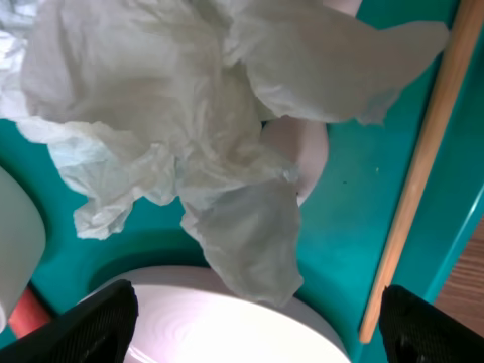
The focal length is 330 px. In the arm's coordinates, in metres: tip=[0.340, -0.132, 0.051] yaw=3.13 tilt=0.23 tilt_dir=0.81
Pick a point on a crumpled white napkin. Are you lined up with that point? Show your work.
Crumpled white napkin: pixel (188, 131)
Going straight down, the gripper lands at: (261, 271)
Offset right in the picture ~ -0.022 m
Offset up in the picture ~ 0.042 m
Picture right, in the arm's axes = (cos(yaw), sin(yaw)) = (cos(3.13), sin(3.13)) = (-1.000, 0.012)
Picture up, in the arm's axes = (-sin(yaw), cos(yaw)) = (-0.012, -1.000)
Move = offset right * picture right + offset up * picture up = -0.022 * (-1.000, 0.012) + 0.042 * (-0.012, -1.000) = (0.021, -0.042) m
Target = tip + move = (0.340, -0.132) + (0.021, -0.042) = (0.361, -0.174) m
Length of the move = sqrt(0.021**2 + (-0.042)**2) = 0.047 m
Lined up (within 0.02 m)? 0.047 >= 0.02, so no
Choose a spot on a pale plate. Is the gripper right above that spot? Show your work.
Pale plate: pixel (228, 323)
Going straight down, the gripper lands at: (261, 271)
Offset right in the picture ~ -0.027 m
Offset up in the picture ~ -0.111 m
Picture right, in the arm's axes = (cos(yaw), sin(yaw)) = (cos(3.13), sin(3.13)) = (-1.000, 0.012)
Picture up, in the arm's axes = (-sin(yaw), cos(yaw)) = (-0.012, -1.000)
Move = offset right * picture right + offset up * picture up = -0.027 * (-1.000, 0.012) + (-0.111) * (-0.012, -1.000) = (0.028, 0.111) m
Target = tip + move = (0.340, -0.132) + (0.028, 0.111) = (0.368, -0.021) m
Length of the move = sqrt(0.028**2 + 0.111**2) = 0.114 m
Lined up (within 0.02 m)? 0.114 >= 0.02, so no
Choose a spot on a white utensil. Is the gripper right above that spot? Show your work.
White utensil: pixel (308, 160)
Going straight down, the gripper lands at: (261, 271)
Offset right in the picture ~ 0.011 m
Offset up in the picture ~ 0.021 m
Picture right, in the arm's axes = (cos(yaw), sin(yaw)) = (cos(3.13), sin(3.13)) = (-1.000, 0.012)
Picture up, in the arm's axes = (-sin(yaw), cos(yaw)) = (-0.012, -1.000)
Move = offset right * picture right + offset up * picture up = 0.011 * (-1.000, 0.012) + 0.021 * (-0.012, -1.000) = (-0.011, -0.021) m
Target = tip + move = (0.340, -0.132) + (-0.011, -0.021) = (0.329, -0.153) m
Length of the move = sqrt((-0.011)**2 + (-0.021)**2) = 0.024 m
Lined up (within 0.02 m)? 0.024 >= 0.02, so no
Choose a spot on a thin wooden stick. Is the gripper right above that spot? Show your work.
Thin wooden stick: pixel (424, 172)
Going straight down, the gripper lands at: (261, 271)
Offset right in the picture ~ 0.053 m
Offset up in the picture ~ 0.017 m
Picture right, in the arm's axes = (cos(yaw), sin(yaw)) = (cos(3.13), sin(3.13)) = (-1.000, 0.012)
Picture up, in the arm's axes = (-sin(yaw), cos(yaw)) = (-0.012, -1.000)
Move = offset right * picture right + offset up * picture up = 0.053 * (-1.000, 0.012) + 0.017 * (-0.012, -1.000) = (-0.053, -0.016) m
Target = tip + move = (0.340, -0.132) + (-0.053, -0.016) = (0.287, -0.148) m
Length of the move = sqrt((-0.053)**2 + (-0.016)**2) = 0.055 m
Lined up (within 0.02 m)? 0.055 >= 0.02, so no
